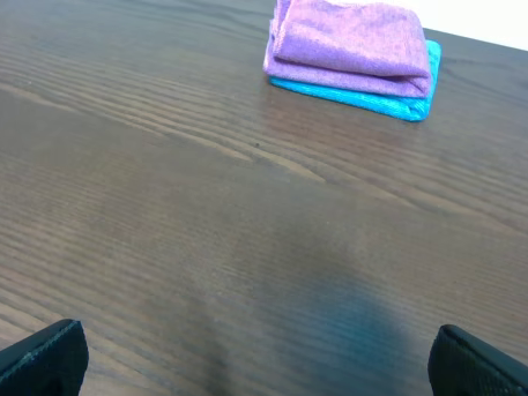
If the camera swivels sideways, in which direction, left or right, does the blue cloth located at (406, 109) get centred before it is lost? right
Between saying the purple cloth located at (349, 46) is on the photo's right and saying it is on the photo's left, which is accurate, the first or the second? the first
To centre the purple cloth located at (349, 46) in the photo, should the purple cloth located at (349, 46) be slid left or right, as seen from the camera? left
